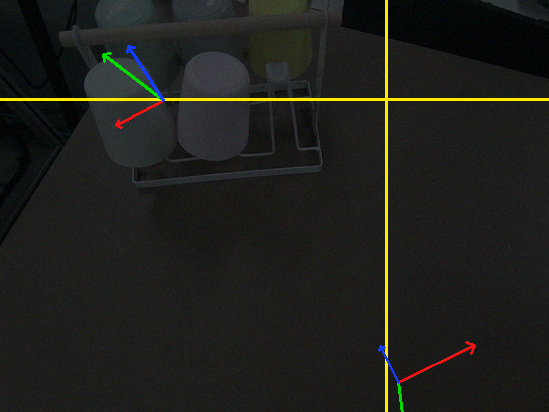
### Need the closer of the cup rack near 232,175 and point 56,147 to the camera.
The cup rack near 232,175.

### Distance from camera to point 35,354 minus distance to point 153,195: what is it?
-71 millimetres.

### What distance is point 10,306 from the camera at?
426 millimetres.

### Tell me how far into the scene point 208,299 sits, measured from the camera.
429 millimetres.

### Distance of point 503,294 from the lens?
429 millimetres.

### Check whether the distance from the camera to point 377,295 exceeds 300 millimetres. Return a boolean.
True

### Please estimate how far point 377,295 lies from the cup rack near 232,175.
215 millimetres.

